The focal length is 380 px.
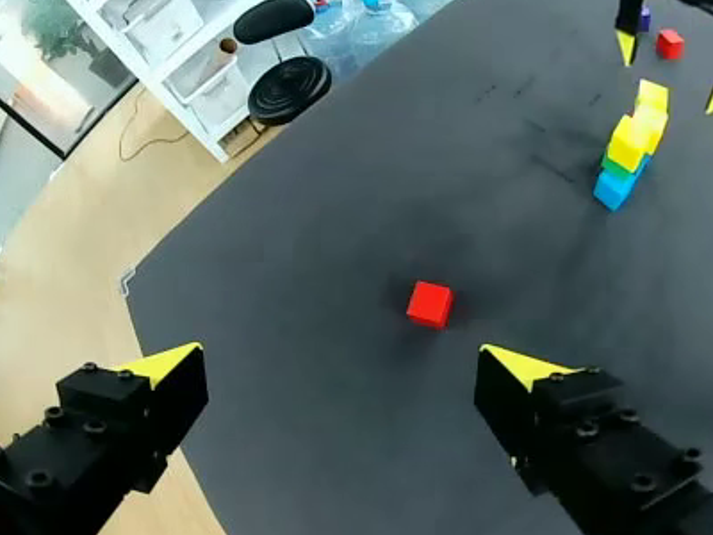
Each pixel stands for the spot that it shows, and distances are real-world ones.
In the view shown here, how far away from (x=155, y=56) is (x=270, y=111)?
56.1cm

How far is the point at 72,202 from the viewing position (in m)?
2.122

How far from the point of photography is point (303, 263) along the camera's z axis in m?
0.402

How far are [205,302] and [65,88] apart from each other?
10.287ft

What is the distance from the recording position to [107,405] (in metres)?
0.065

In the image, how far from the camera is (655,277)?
269 millimetres

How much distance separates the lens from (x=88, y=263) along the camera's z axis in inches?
69.78

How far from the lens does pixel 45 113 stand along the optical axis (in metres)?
2.122

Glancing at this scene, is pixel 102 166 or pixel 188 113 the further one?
pixel 102 166

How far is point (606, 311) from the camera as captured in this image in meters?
0.280

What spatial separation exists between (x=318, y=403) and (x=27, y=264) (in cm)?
305.4

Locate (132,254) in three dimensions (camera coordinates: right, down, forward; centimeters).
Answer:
(-112.7, -3.5, 166.1)

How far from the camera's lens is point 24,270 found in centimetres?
209.0

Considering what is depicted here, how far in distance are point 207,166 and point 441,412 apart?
5.658ft

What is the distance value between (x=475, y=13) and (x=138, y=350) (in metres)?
1.675

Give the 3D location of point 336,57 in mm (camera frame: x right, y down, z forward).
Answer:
(-75, -816, 1305)

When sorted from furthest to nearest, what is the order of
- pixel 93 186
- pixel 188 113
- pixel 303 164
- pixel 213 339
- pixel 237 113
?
pixel 93 186
pixel 237 113
pixel 188 113
pixel 303 164
pixel 213 339

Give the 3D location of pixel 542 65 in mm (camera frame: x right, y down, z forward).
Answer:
(248, -251, 391)

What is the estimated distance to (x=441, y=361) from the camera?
1.046 ft

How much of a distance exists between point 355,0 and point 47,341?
2.458 m

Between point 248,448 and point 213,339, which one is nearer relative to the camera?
point 248,448

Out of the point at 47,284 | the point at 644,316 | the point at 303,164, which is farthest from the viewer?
the point at 47,284

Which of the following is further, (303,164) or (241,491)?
(303,164)
